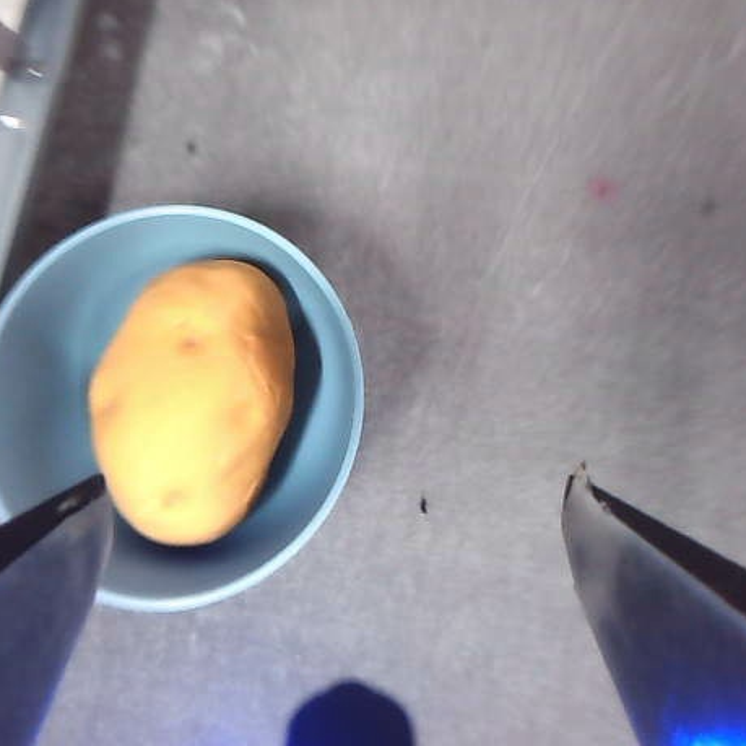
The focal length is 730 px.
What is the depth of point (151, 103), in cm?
30.1
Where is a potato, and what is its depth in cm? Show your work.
Position in the image: (189, 397)
Opposite edges: (136, 530), (245, 264)
Size in the image = √((245 - 136)² + (530 - 264)²) = 287 px
Physical size ≈ 9.1 cm
Depth = focal length × physical size / size in the image = 730 × 9.1 / 287 = 23.1 cm
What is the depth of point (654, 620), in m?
0.10
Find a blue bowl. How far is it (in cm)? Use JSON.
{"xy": [52, 330], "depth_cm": 25.1}
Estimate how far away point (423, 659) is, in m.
0.25
